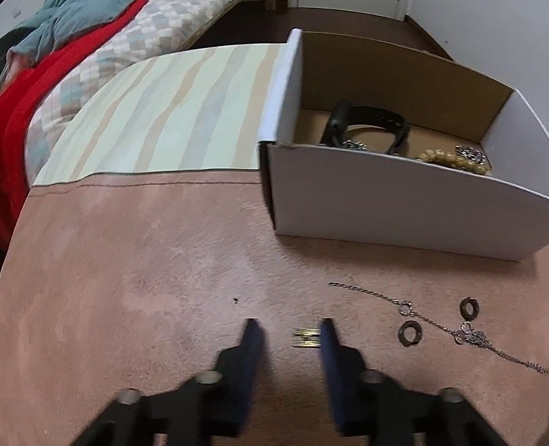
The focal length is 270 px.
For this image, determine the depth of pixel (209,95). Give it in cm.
22.7 cm
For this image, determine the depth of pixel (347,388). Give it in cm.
7.1 cm
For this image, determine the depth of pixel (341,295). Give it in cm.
13.3 cm
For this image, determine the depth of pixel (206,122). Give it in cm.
20.6 cm
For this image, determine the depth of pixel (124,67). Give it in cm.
31.6 cm
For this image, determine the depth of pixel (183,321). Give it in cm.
13.0 cm
